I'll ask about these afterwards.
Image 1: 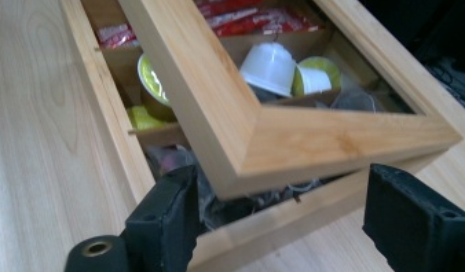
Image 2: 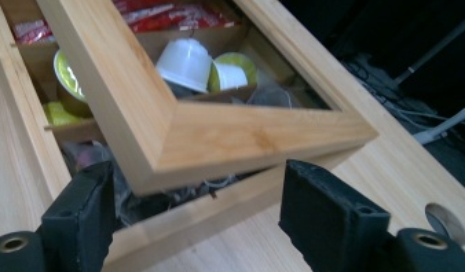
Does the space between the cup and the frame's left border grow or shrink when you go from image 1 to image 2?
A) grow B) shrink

B) shrink

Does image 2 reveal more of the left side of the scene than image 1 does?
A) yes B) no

B) no

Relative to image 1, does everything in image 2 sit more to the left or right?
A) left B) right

A) left

